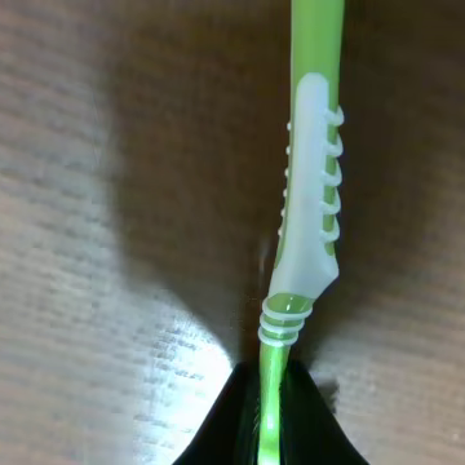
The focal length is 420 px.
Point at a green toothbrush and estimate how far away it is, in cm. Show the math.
Pixel: (304, 273)
Opposite edges: (280, 230), (337, 236)
Span in pixels = sqrt((337 - 280)**2 + (236 - 230)**2) = 57 px
True span ~ 1.1 cm
Depth = focal length * true span / span in pixels = 420 * 1.1 / 57 = 8.1 cm
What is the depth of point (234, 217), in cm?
8.0
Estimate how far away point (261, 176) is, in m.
0.076
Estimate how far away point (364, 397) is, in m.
0.100
